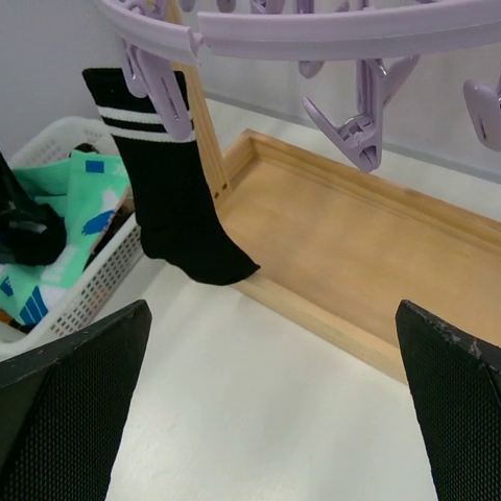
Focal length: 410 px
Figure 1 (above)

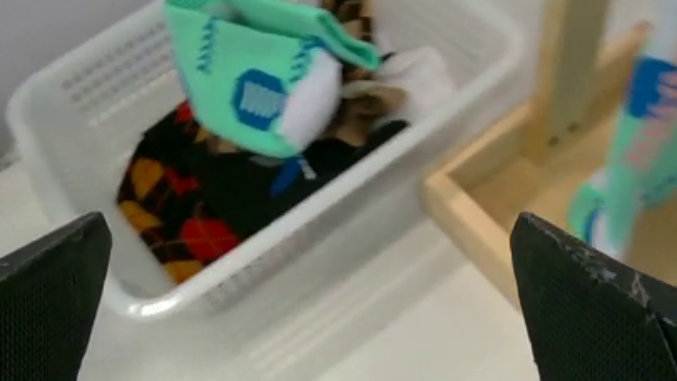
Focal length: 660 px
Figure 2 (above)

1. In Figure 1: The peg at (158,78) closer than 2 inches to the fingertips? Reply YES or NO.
NO
